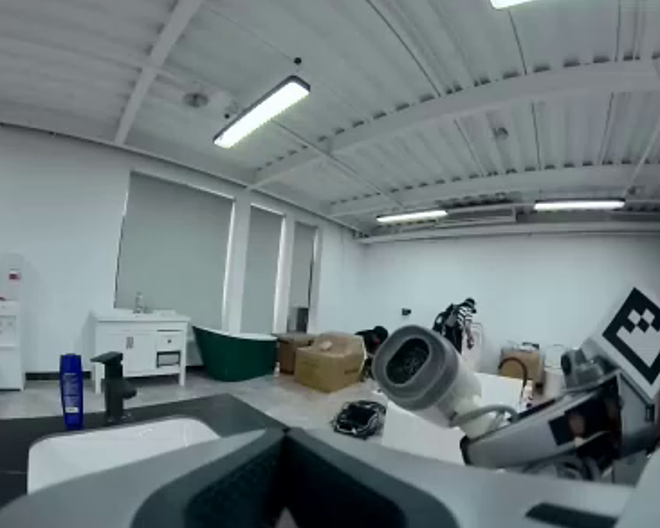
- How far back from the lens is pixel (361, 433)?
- It's roughly 1925 mm from the lens.
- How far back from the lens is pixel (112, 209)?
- It's roughly 2503 mm from the lens.
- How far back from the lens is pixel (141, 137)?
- It's roughly 2558 mm from the lens.
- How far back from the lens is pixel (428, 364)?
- It's roughly 206 mm from the lens.
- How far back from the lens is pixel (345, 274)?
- It's roughly 5642 mm from the lens.
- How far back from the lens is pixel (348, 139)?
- It's roughly 2739 mm from the lens.
